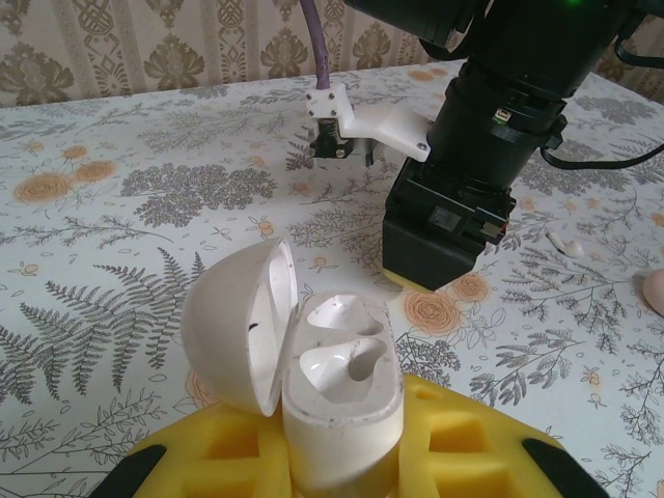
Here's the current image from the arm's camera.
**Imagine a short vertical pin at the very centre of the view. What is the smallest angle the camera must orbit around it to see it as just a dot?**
46°

